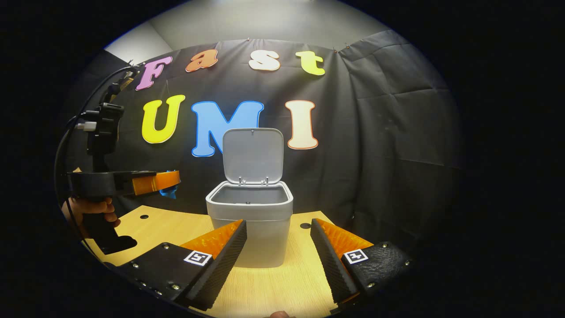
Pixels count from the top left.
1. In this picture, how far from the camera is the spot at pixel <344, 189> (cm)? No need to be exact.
roughly 77 cm
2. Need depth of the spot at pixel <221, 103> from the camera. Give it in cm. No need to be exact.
roughly 60 cm
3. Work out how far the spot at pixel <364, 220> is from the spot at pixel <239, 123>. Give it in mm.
roughly 945 mm
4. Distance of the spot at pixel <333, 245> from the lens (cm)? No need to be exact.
roughly 9 cm
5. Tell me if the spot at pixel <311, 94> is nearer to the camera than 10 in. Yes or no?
no
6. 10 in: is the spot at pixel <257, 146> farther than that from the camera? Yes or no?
yes
